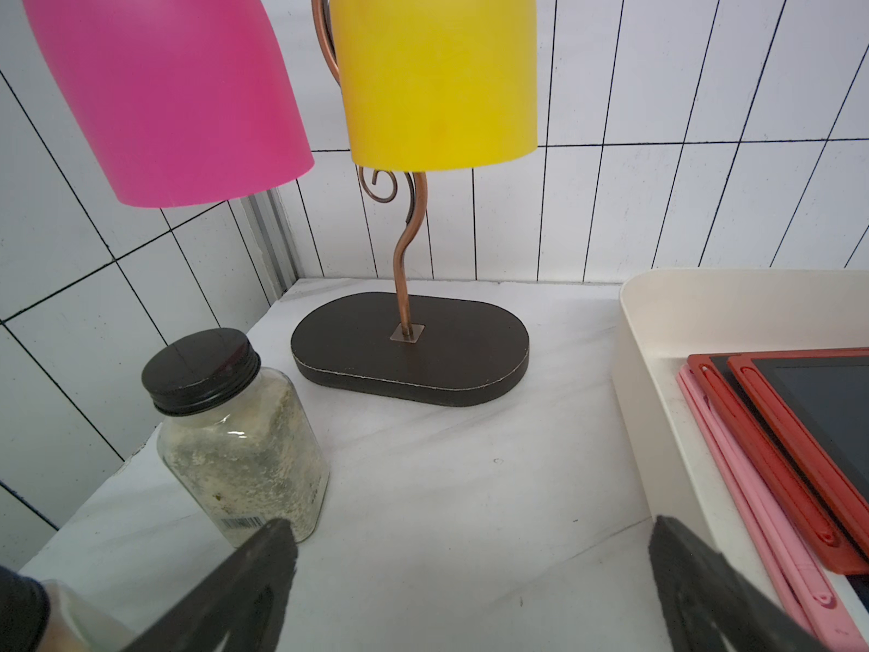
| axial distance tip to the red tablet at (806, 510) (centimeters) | 6.9 |
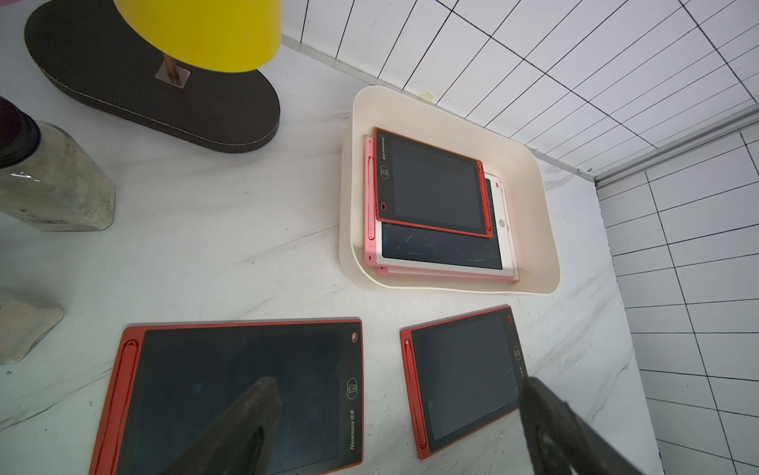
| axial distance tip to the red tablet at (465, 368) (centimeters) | 20.2 |
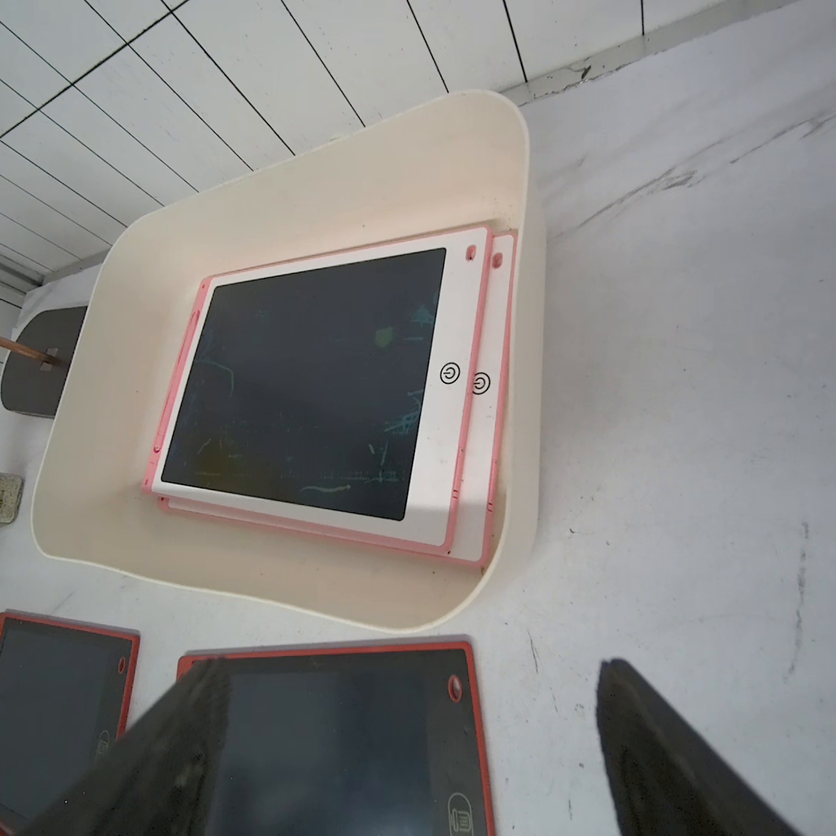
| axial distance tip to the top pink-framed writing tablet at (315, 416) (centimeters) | 22.2 |
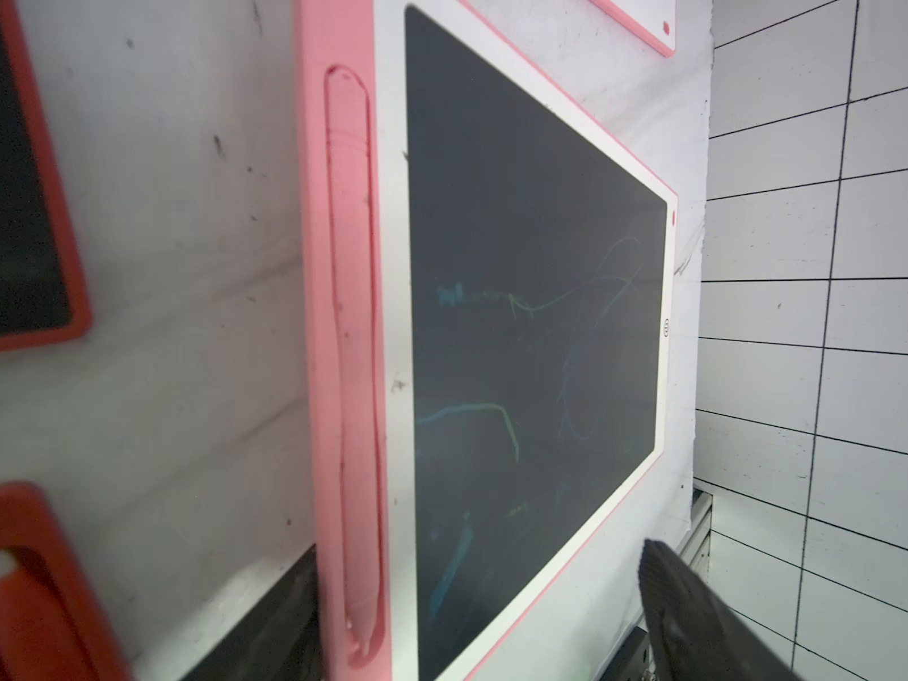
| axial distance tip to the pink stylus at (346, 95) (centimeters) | 2.0 |
